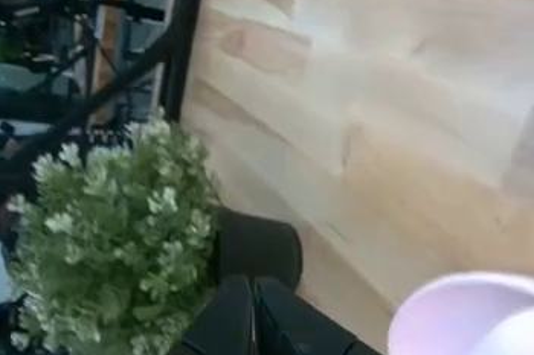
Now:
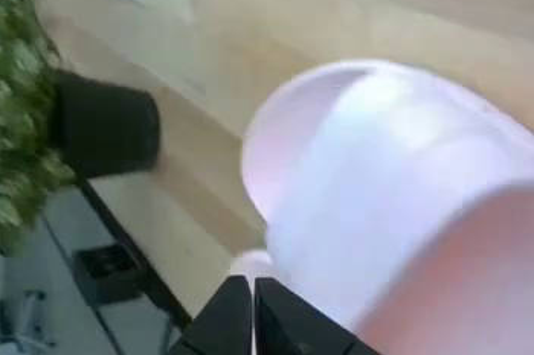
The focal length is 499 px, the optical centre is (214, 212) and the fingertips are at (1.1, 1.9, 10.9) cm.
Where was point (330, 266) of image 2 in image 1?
out of view
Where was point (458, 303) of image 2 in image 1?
out of view
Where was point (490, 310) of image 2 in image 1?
out of view
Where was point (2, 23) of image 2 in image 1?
[178, 182]
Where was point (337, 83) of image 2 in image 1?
[502, 296]
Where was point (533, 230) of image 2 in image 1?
out of view
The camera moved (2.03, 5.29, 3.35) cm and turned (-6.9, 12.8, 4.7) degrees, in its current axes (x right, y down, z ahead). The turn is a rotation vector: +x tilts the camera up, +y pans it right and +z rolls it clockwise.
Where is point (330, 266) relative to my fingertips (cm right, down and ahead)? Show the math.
Same point in image 1: out of view, so can't triangulate
Estimated depth ~ 15.4 cm
Right of the camera = (x - centre x) * depth / focal length = (330 - 214) * 15.4 / 499 = 3.6 cm
Down from the camera = (y - centre y) * depth / focal length = (266 - 212) * 15.4 / 499 = 1.7 cm
Offset = (right, down, depth) - fingertips = (3.6, 1.7, 15.4) - (1.1, 1.9, 10.9) = (2.5, -0.2, 4.5) cm
Would closing now pinch that exact spot? no
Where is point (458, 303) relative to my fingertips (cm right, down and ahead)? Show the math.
Same point in image 1: out of view, so can't triangulate
Estimated depth ~ 18.1 cm
Right of the camera = (x - centre x) * depth / focal length = (458 - 214) * 18.1 / 499 = 8.9 cm
Down from the camera = (y - centre y) * depth / focal length = (303 - 212) * 18.1 / 499 = 3.3 cm
Offset = (right, down, depth) - fingertips = (8.9, 3.3, 18.1) - (1.1, 1.9, 10.9) = (7.8, 1.4, 7.2) cm
Would closing now pinch that exact spot? no
